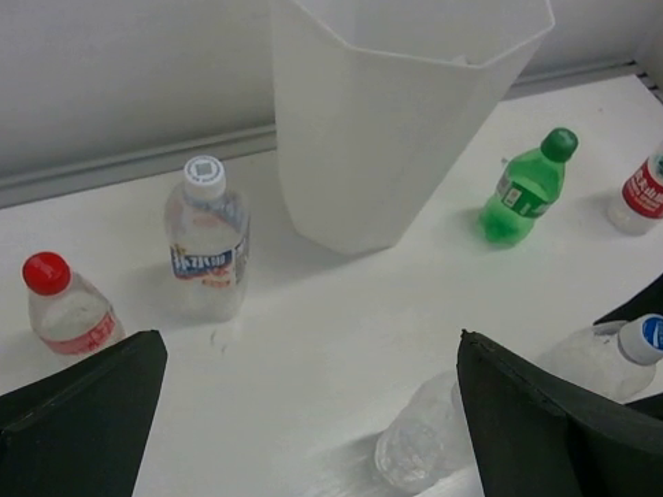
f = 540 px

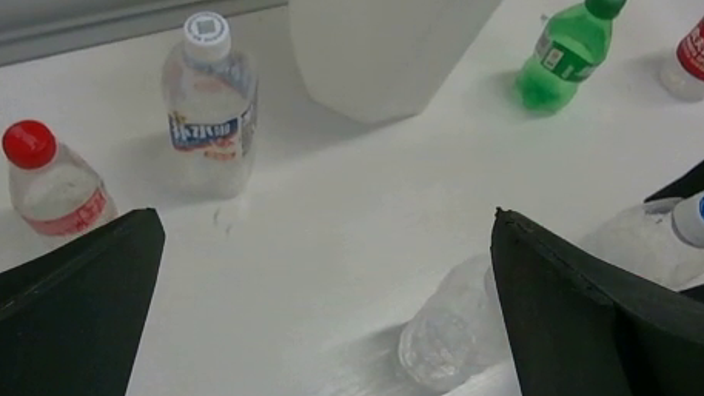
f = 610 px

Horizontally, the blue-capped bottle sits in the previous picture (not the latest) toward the right.
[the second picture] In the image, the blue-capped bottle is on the right.
